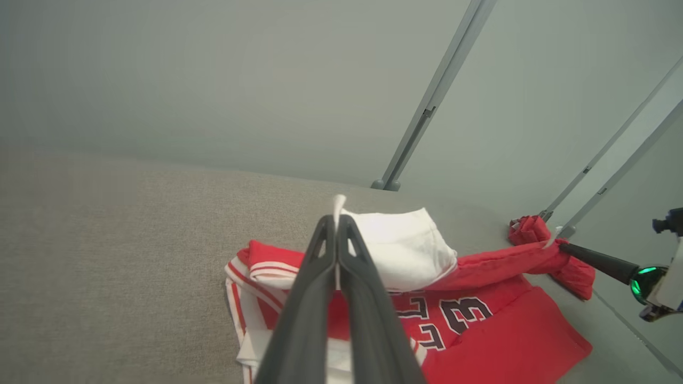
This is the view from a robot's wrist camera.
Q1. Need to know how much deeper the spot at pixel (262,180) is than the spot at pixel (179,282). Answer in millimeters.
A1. 173

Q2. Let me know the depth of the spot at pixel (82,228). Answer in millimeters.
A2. 223

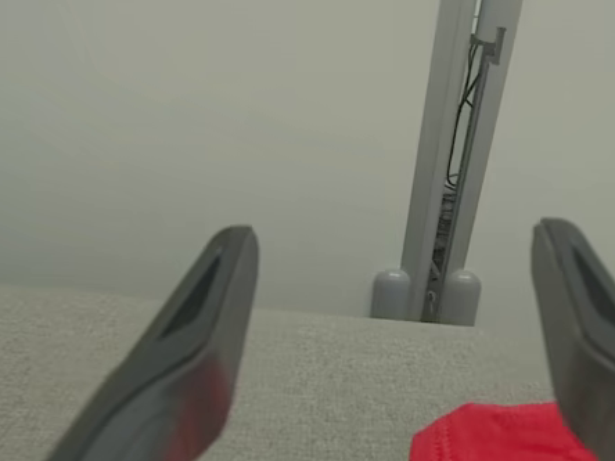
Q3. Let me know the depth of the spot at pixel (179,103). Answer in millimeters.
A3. 664

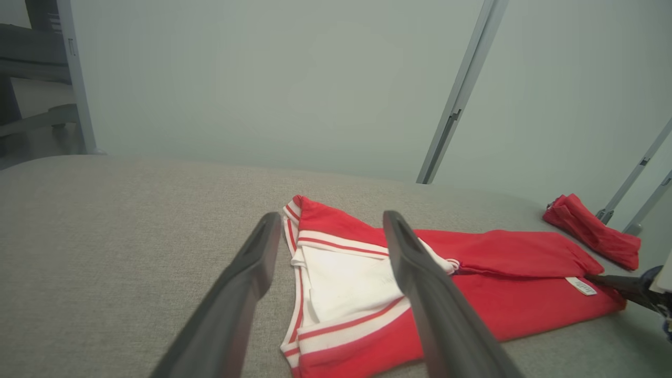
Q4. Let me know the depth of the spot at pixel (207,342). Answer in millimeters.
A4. 56

